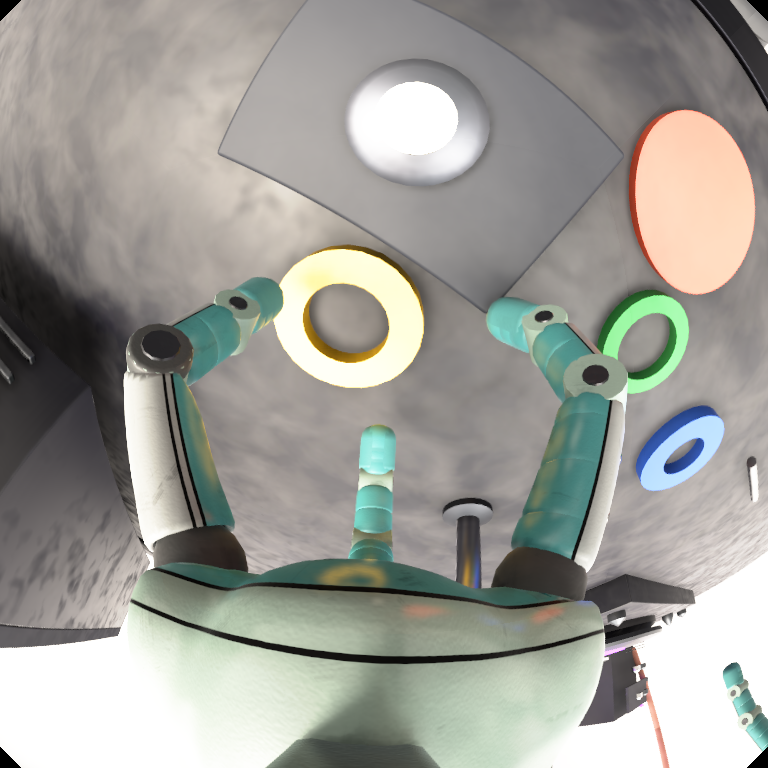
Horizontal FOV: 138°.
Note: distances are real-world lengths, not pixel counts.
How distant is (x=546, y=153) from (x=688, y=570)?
2.798 feet

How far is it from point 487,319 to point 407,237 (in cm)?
4.3

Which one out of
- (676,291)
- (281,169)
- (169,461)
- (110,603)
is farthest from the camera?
(110,603)

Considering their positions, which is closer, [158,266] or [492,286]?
[492,286]

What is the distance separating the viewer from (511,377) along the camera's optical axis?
0.554 feet

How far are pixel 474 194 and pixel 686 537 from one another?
54.9cm

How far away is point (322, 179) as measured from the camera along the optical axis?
0.096 metres

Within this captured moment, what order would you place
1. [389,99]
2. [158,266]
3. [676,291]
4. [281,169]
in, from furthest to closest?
1. [158,266]
2. [676,291]
3. [281,169]
4. [389,99]

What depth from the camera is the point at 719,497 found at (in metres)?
0.221

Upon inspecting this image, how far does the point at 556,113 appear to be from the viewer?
6.9 centimetres

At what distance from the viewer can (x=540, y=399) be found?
175 mm

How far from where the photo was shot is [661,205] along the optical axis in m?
0.091

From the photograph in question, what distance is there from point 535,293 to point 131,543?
58.5cm

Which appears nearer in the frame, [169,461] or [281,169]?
[169,461]

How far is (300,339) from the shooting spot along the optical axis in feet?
0.527

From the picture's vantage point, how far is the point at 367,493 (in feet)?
0.471

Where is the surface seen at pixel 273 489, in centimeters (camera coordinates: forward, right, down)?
(27.5, -10.4, 9.9)

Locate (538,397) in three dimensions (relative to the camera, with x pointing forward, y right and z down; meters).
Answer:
(0.174, 0.092, 0.008)

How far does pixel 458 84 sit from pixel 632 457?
0.265 metres

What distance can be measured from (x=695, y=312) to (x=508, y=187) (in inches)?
5.80

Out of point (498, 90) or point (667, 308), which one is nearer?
point (498, 90)

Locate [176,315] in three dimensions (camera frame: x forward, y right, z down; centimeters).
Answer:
(17.2, -13.4, -4.4)

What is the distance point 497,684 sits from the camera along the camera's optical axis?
21 millimetres
